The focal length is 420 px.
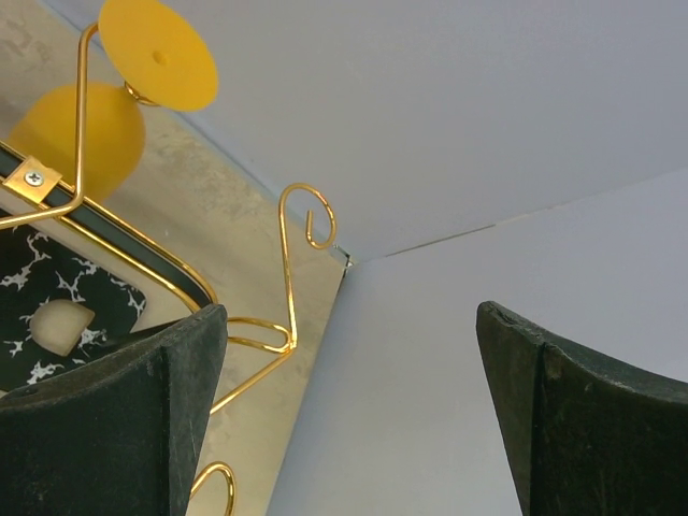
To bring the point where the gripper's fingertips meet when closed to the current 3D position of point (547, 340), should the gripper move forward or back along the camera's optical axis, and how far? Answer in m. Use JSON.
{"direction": "back", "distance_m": 0.047}

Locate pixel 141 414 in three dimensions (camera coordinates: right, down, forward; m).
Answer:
(-0.046, 0.033, 0.091)

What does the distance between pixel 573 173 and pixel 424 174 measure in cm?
18.7

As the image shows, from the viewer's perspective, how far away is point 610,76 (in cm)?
41.8

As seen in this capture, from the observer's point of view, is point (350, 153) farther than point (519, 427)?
Yes

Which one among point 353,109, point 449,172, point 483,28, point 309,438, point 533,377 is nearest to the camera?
point 533,377

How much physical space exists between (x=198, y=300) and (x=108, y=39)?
6.08 inches

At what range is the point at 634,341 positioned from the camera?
41.0 cm

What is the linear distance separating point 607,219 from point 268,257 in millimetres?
455

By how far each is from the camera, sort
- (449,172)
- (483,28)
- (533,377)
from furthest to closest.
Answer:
(449,172)
(483,28)
(533,377)

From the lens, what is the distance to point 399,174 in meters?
0.596

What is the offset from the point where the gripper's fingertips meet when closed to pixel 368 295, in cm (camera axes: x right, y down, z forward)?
(3.0, 3.8, 57.6)

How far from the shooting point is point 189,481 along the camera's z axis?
0.117 m

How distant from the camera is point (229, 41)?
489mm

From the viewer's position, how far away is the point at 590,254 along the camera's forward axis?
494 millimetres

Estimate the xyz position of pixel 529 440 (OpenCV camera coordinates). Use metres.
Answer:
(0.045, 0.044, 0.105)

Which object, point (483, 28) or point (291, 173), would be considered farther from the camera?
point (291, 173)

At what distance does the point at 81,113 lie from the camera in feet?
0.713

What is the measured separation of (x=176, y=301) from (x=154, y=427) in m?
0.455

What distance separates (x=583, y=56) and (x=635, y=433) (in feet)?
1.488

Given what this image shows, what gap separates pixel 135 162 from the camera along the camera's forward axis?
33.5 cm

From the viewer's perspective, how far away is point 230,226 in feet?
1.963

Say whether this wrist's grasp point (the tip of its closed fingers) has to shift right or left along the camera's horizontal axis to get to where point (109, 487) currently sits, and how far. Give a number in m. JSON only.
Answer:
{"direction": "left", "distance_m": 0.045}

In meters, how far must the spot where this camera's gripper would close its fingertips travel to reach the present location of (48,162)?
0.281

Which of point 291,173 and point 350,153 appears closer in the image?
point 350,153

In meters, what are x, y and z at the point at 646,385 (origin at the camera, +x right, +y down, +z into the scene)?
(0.052, 0.021, 0.073)

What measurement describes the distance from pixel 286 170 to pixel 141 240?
0.439 m
